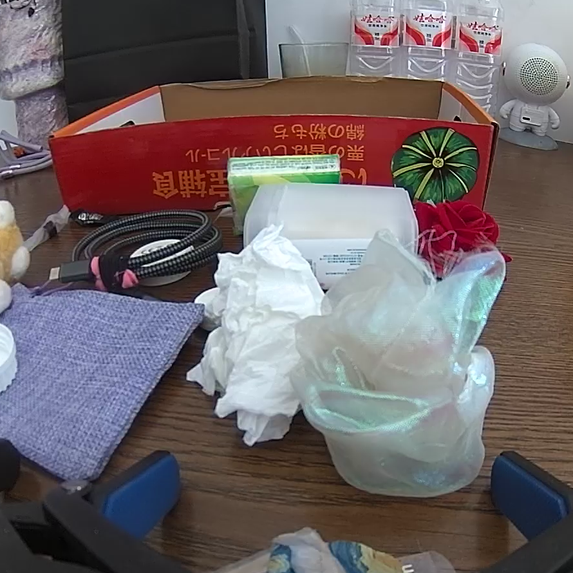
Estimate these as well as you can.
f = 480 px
In reality, the iridescent plastic bag is fifty-three millimetres wide.
When the iridescent plastic bag and the red rose @ (455,227) are compared by distance to the camera, the closer is the iridescent plastic bag.
